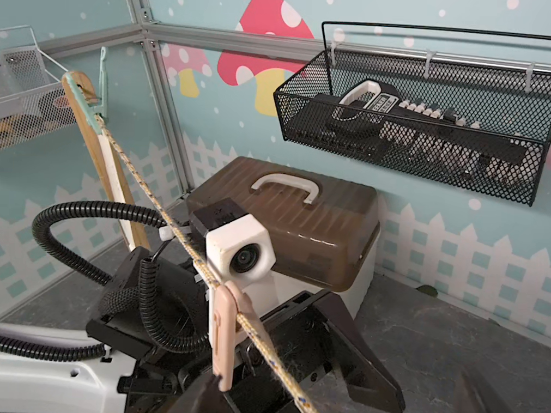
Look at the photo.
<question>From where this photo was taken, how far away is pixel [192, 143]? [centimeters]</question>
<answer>106.2cm</answer>
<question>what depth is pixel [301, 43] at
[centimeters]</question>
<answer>65.5cm</answer>
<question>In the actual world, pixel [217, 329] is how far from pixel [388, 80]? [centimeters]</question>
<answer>48.0cm</answer>
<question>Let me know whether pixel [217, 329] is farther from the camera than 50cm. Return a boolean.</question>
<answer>False</answer>
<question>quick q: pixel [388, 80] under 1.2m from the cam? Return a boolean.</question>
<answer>True</answer>
